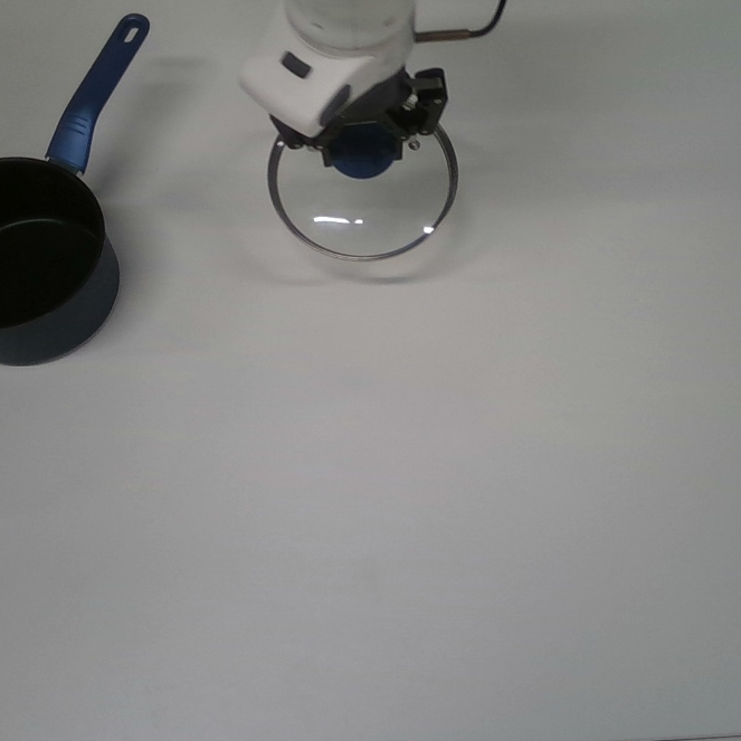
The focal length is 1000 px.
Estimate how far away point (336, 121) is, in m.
0.77
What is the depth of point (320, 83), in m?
0.65
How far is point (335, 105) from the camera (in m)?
0.67
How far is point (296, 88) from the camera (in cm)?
65.2
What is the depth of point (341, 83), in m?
0.65
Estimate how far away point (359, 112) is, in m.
0.73
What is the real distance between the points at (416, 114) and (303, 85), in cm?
18.6
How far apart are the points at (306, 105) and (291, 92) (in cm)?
1.4
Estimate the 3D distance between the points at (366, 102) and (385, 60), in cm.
5.8
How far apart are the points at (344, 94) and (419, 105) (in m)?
0.17
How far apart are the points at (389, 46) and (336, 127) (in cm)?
14.6
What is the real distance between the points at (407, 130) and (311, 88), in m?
0.18
